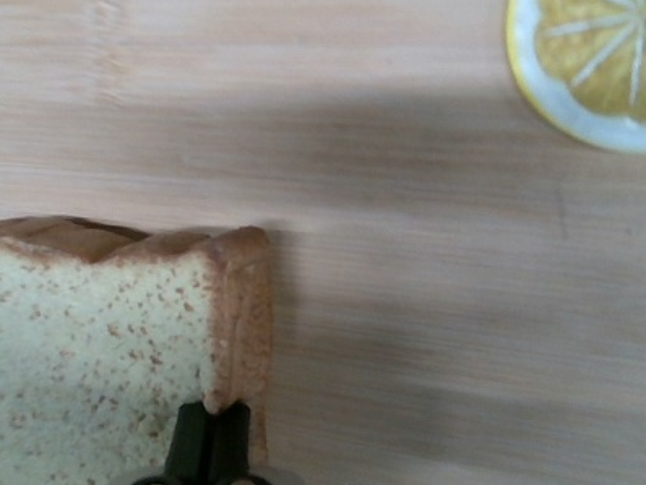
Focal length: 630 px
Operator: Check whether the camera can see a slice.
Robot: yes
Operator: Please give distance of point (x=127, y=429) from point (x=263, y=164). Answer in millimetres.
Robot: 83
Operator: Camera distance of point (x=494, y=159) in millimetres?
Robot: 157
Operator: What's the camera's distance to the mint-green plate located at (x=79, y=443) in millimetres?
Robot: not found
